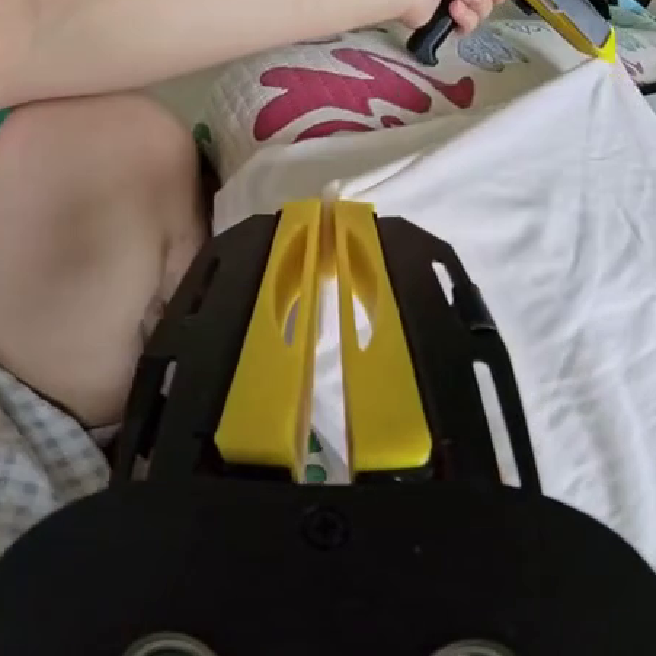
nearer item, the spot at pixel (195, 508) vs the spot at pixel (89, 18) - the spot at pixel (195, 508)
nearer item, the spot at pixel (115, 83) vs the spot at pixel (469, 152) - the spot at pixel (115, 83)
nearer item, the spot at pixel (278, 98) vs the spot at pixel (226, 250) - the spot at pixel (226, 250)
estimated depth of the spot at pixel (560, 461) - 20.6 centimeters
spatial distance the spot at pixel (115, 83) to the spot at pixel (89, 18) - 4.6 centimeters
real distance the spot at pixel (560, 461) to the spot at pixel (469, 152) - 19.3 centimeters
